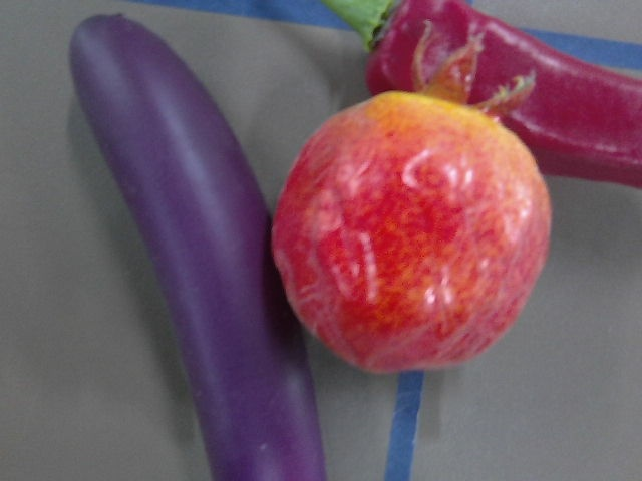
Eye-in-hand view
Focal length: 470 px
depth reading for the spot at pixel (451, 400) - 17.9cm
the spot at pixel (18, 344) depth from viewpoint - 17.5cm
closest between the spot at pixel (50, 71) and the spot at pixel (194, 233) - The spot at pixel (194, 233)
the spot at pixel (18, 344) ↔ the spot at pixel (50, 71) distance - 10.3cm
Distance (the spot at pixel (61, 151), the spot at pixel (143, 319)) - 7.0cm
